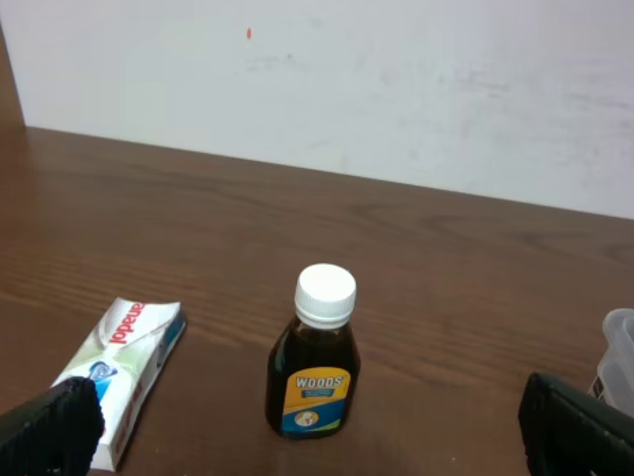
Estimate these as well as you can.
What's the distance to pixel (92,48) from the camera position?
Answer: approx. 57.9 cm
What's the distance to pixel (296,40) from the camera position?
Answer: approx. 53.6 cm
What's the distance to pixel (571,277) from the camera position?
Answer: approx. 45.5 cm
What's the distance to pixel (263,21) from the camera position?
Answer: approx. 53.1 cm
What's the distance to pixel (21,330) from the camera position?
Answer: approx. 31.4 cm
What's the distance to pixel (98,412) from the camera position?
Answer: approx. 9.4 cm
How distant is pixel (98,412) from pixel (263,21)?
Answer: approx. 53.1 cm
